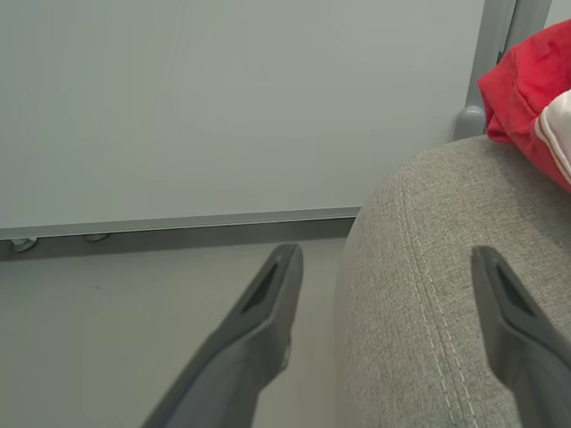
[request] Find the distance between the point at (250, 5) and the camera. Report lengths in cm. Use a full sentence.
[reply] In camera coordinates, the point at (250, 5) has a depth of 46.4 centimetres.
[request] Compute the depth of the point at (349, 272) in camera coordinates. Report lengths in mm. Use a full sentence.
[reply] In this image, the depth of the point at (349, 272) is roughly 278 millimetres.
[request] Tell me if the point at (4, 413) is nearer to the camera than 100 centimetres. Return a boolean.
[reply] true
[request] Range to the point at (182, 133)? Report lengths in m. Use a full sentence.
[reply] Looking through the camera, the point at (182, 133) is about 0.562 metres away.
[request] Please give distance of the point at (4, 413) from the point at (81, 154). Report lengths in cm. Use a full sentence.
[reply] The straight-line distance between the point at (4, 413) and the point at (81, 154) is 31.3 centimetres.
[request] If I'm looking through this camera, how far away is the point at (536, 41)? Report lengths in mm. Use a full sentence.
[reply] From the viewpoint of this photo, the point at (536, 41) is 221 millimetres away.
